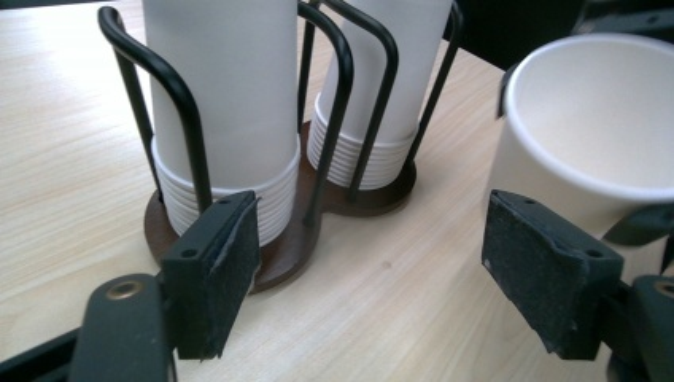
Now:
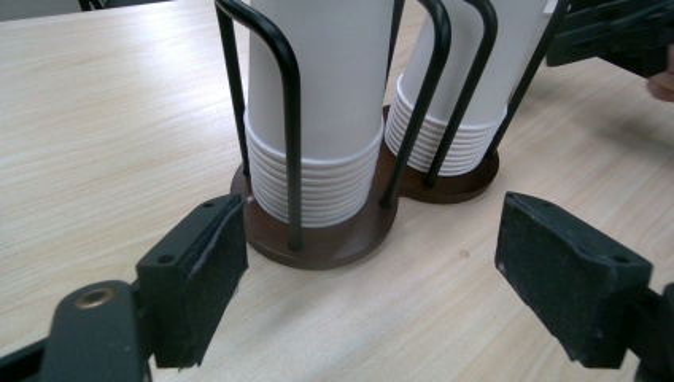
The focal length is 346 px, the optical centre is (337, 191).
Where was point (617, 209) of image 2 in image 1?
hidden
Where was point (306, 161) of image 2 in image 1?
[216, 191]
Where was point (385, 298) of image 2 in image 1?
[311, 317]
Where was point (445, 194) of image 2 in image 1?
[367, 208]
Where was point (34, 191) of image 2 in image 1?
out of view
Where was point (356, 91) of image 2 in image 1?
[265, 121]
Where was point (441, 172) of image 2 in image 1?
[361, 187]
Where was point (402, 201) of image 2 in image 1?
[326, 217]
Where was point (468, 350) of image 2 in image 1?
[391, 360]
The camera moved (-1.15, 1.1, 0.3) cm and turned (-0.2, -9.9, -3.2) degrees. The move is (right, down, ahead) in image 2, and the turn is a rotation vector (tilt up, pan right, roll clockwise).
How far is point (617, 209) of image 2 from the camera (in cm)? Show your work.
Match in image 1: hidden, so can't triangulate
Depth ~ 25.8 cm
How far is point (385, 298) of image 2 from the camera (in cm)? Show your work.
Match in image 1: (311, 317)
Lens distortion: small
With the camera's turn undone = (311, 317) rotated by (0.2, 9.9, 3.2) degrees = (364, 316)
Disparity in x = 364 - 385 = -21 px
Pixels from centre = 364 - 337 = 27 px
Depth = (focal length * move right - pixels from centre * move ahead) / disparity = (346 * (-1.15) - 27 * 0.3) / (-21) = (-397.9 - 8.1) / (-21) = -406 / (-21) = 19.3 cm
